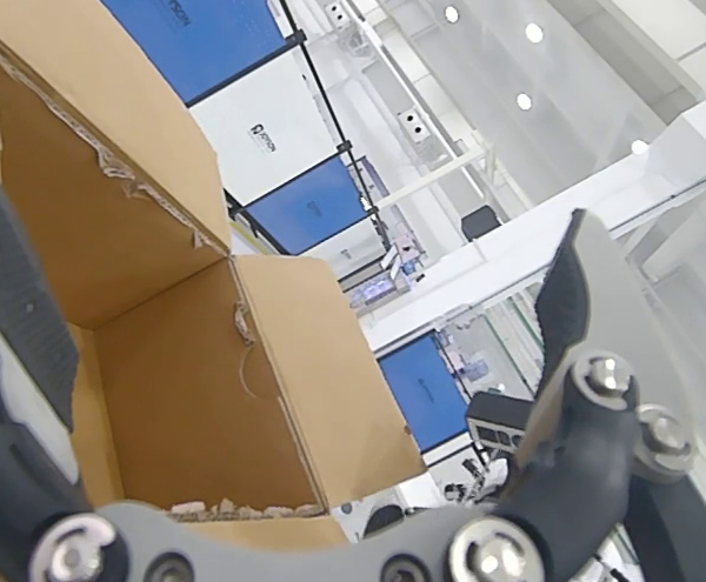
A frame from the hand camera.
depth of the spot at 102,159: 1.1 feet
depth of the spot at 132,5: 7.9 feet
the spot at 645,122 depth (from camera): 21.3 feet
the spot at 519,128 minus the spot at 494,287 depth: 5.8 feet
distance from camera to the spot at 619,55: 20.8 feet
